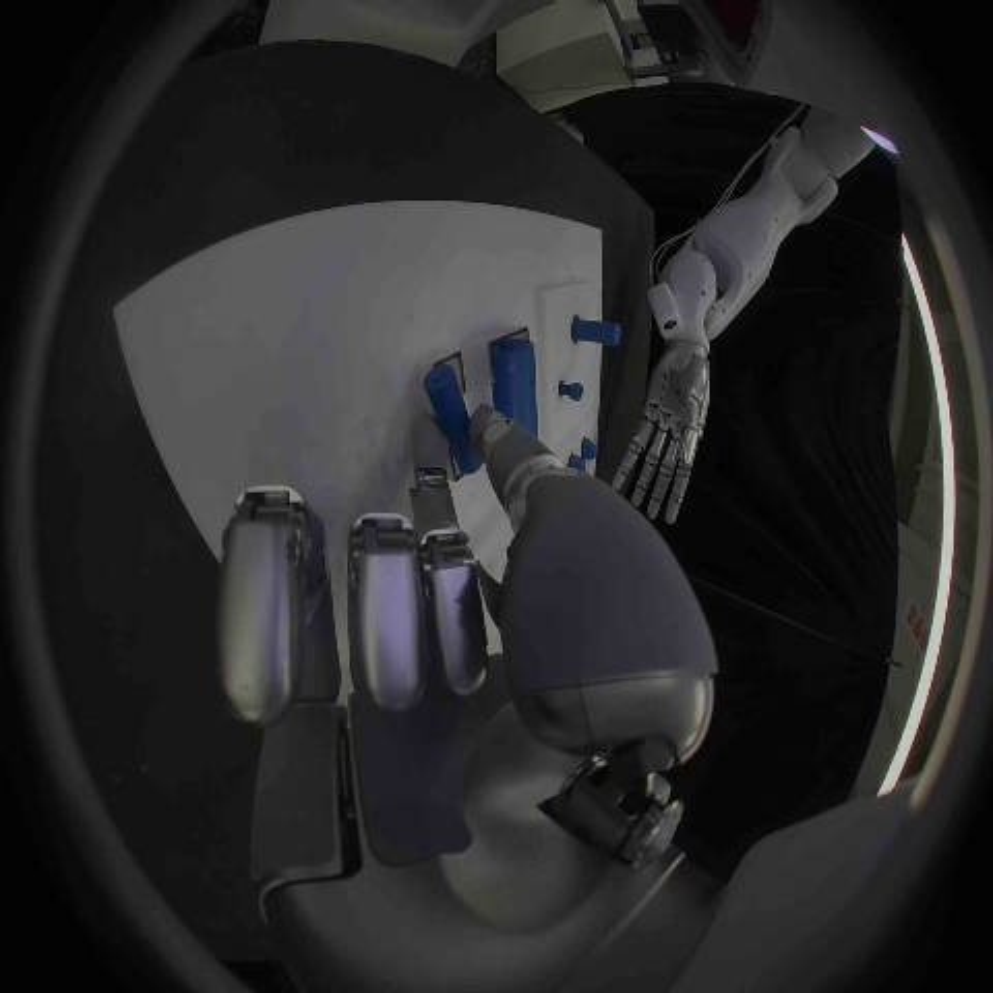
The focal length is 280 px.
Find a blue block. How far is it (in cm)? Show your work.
Location: (512, 373)
Opposite edges: (492, 384), (534, 382)
Apparent span = sqrt((534 - 492)^2 + (384 - 382)^2) = 42 px
Actual span: about 2.5 cm
Depth = focal length * actual span / apparent span = 280 * 2.5 / 42 = 16.7 cm
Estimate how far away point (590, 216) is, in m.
0.243
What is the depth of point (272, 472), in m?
0.093
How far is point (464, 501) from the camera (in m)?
0.192
